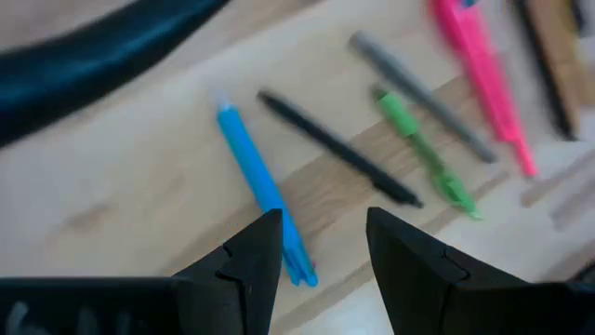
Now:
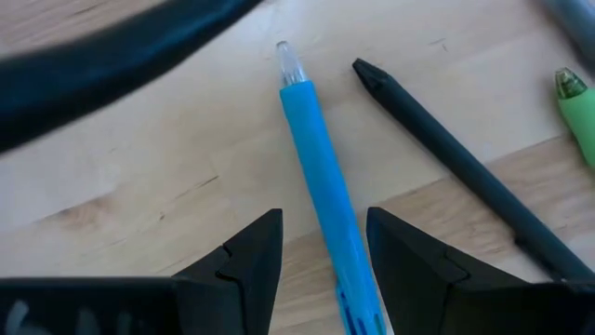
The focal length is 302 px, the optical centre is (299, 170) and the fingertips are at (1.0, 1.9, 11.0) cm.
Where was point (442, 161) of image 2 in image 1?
[320, 143]
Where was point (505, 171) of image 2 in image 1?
[359, 143]
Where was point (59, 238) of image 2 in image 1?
[68, 240]
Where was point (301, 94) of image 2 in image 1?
[230, 117]
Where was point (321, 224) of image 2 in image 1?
[257, 200]
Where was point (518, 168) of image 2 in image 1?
[366, 140]
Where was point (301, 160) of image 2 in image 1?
[237, 157]
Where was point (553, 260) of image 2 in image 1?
[397, 193]
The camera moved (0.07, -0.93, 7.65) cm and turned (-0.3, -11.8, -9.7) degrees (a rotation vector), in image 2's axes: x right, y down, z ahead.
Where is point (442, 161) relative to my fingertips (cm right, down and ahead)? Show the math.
Match in image 1: (320, 143)
Lens distortion: small
Corrected for the turn = (320, 143) rotated by (0.3, 11.8, 9.7) degrees = (389, 150)
Parallax in x = 389 - 442 = -53 px
Pixels from centre = 389 - 299 = 90 px
Depth = (focal length * move right - pixels from centre * move ahead) / parallax = (302 * 0.07 - 90 * 7.65) / (-53) = (21.14 - 688.5) / (-53) = -667.36 / (-53) = 12.6 cm
Right of the camera = (x - centre x) * depth / focal length = (442 - 299) * 12.6 / 302 = 6.0 cm
Down from the camera = (y - centre y) * depth / focal length = (161 - 170) * 12.6 / 302 = -0.4 cm
From the fingertips = (right, down, depth) - fingertips = (6.0, -0.4, 12.6) - (1.0, 1.9, 11.0) = (5.0, -2.3, 1.6) cm
Between the fingers? no
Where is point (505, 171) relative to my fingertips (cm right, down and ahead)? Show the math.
Match in image 1: (359, 143)
Lens distortion: small
Corrected for the turn = (359, 143) rotated by (0.3, 11.8, 9.7) degrees = (431, 156)
Parallax in x = 431 - 505 = -74 px
Pixels from centre = 431 - 299 = 132 px
Depth = (focal length * move right - pixels from centre * move ahead) / parallax = (302 * 0.07 - 132 * 7.65) / (-74) = (21.14 - 1009.8) / (-74) = -988.66 / (-74) = 13.4 cm
Right of the camera = (x - centre x) * depth / focal length = (505 - 299) * 13.4 / 302 = 9.1 cm
Down from the camera = (y - centre y) * depth / focal length = (171 - 170) * 13.4 / 302 = 0.0 cm
From the fingertips = (right, down, depth) - fingertips = (9.1, 0.0, 13.4) - (1.0, 1.9, 11.0) = (8.1, -1.9, 2.4) cm
Between the fingers? no
